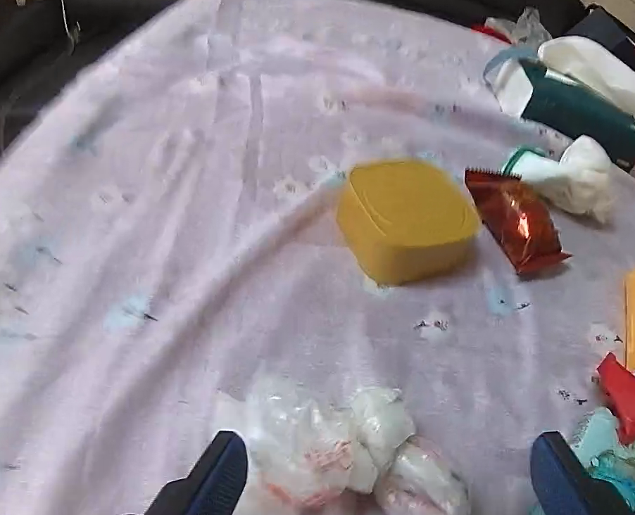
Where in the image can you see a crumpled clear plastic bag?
(350, 457)

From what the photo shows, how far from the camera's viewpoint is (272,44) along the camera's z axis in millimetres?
391

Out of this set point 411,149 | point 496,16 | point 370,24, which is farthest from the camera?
point 496,16

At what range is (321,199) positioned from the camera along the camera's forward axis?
0.253m

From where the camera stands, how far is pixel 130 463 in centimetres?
14.6

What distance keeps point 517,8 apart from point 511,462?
4.622ft

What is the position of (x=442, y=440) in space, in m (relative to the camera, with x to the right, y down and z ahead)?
(0.053, 0.080, 0.171)

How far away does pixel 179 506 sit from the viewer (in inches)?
3.08

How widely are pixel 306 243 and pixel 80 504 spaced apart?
0.168 metres

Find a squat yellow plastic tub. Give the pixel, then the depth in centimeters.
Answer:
(403, 219), 21.4 centimeters

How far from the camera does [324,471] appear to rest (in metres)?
0.119

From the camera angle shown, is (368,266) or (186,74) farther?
(186,74)

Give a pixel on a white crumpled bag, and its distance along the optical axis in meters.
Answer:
(574, 177), 0.266 meters

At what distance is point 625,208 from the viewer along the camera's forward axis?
32.1 centimetres

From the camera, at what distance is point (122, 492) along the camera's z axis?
13.8 cm

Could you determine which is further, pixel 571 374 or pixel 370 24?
pixel 370 24

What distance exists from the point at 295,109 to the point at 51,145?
182 millimetres

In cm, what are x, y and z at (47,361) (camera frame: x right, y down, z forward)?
(-12.6, 4.1, 16.6)

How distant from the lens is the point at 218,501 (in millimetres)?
90

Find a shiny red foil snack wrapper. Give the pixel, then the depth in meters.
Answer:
(515, 223), 0.241 meters

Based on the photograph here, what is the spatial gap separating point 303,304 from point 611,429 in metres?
0.166
